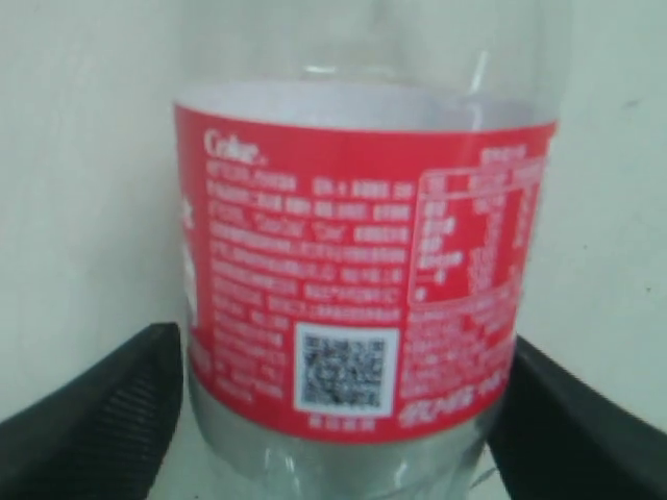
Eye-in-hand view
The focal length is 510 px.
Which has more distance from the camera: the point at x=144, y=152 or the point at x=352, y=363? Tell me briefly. It would be the point at x=144, y=152.
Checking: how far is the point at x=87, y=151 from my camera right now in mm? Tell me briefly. Its depth is about 126 mm.
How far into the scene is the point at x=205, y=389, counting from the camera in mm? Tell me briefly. Close to 83 mm.
